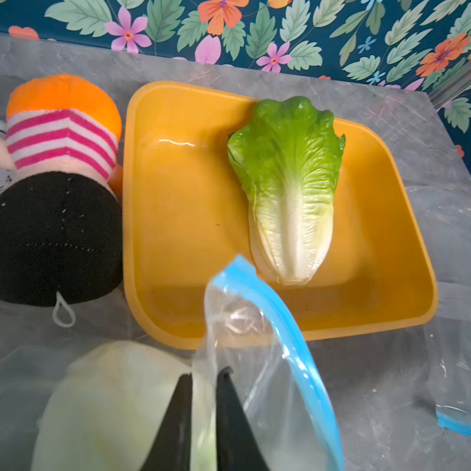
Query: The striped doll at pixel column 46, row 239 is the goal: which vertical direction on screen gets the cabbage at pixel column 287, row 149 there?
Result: Down.
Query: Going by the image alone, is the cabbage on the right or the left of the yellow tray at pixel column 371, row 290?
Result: Left.
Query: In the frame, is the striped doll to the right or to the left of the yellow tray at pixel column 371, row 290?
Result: Left.
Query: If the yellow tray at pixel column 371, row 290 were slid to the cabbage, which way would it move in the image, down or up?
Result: Up.
